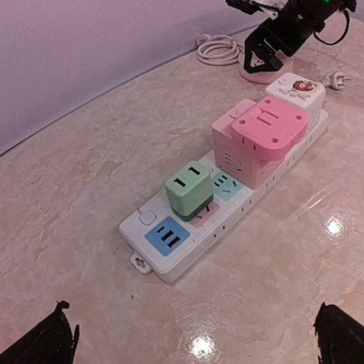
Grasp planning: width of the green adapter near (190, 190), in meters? 0.050 m
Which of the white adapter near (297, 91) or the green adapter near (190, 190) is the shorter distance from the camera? the green adapter
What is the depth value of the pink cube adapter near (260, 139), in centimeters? 24.4 cm
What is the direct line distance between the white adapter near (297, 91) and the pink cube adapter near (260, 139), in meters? 0.108 m
